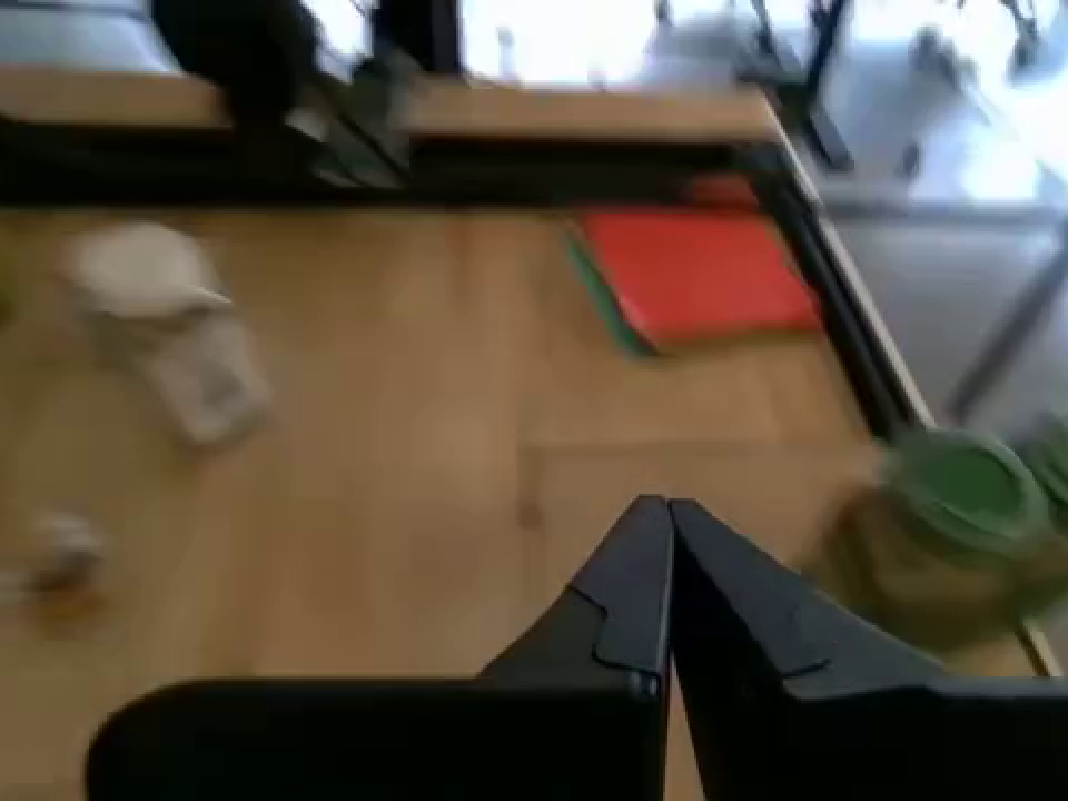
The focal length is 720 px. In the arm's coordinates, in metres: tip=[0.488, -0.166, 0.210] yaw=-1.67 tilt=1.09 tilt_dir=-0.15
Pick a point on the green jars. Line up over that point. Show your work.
Green jars: at (1000, 523)
Spot straight below the gripper: below the picture
Offset right in the picture ~ 0.108 m
Offset up in the picture ~ 0.052 m
Picture right, in the arm's axes = (cos(yaw), sin(yaw)) = (cos(-1.67), sin(-1.67)) = (-0.099, -0.995)
Picture up, in the arm's axes = (-sin(yaw), cos(yaw)) = (0.995, -0.099)
Move = offset right * picture right + offset up * picture up = 0.108 * (-0.099, -0.995) + 0.052 * (0.995, -0.099) = (0.041, -0.113) m
Goal = tip + move = (0.488, -0.166) + (0.041, -0.113) = (0.529, -0.279) m
Distance to move = sqrt(0.041**2 + (-0.113)**2) = 0.120 m
Lined up to begin with (within 0.02 m)? 0.120 >= 0.02, so no
